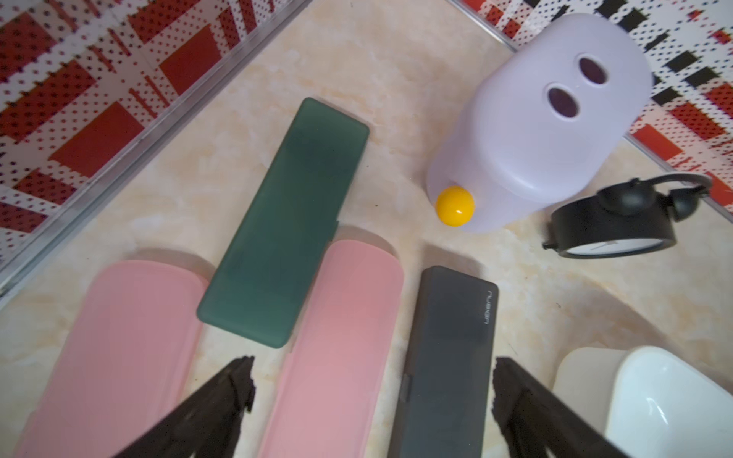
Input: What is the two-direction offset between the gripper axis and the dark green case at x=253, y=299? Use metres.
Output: 0.088 metres left and 0.046 metres down
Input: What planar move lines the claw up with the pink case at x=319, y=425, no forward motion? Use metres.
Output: 0.041 metres left and 0.137 metres down
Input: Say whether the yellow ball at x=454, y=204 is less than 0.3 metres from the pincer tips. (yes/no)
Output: yes
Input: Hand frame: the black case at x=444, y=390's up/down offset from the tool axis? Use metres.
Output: 0.118 metres down
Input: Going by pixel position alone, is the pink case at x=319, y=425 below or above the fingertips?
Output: below
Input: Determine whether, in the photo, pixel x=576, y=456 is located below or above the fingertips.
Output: below
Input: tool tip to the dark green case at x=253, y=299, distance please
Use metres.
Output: 0.132 metres
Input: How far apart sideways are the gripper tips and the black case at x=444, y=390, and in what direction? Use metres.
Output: 0.060 metres right
